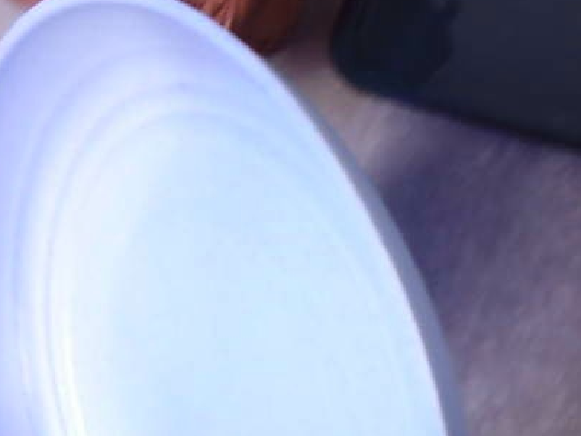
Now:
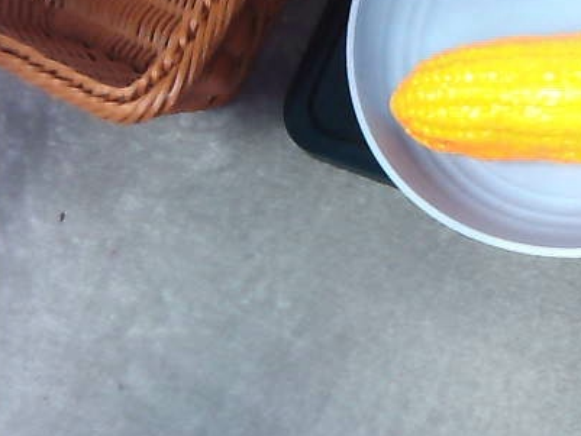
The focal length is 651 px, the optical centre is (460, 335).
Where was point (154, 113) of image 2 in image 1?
hidden
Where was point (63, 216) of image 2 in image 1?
hidden
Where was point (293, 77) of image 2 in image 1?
[334, 19]
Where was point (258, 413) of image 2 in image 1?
hidden
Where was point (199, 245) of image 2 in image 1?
hidden
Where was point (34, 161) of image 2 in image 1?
hidden
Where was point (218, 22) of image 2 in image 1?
out of view
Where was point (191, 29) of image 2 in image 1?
out of view
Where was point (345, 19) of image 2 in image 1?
out of view
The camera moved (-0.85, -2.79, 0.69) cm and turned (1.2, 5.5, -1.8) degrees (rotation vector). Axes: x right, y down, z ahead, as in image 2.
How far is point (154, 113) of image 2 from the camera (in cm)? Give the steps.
Match in image 1: hidden, so can't triangulate
Depth by eye ≈ 26.3 cm
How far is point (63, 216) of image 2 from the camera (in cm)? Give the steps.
Match in image 1: hidden, so can't triangulate
Depth by eye ≈ 34.8 cm
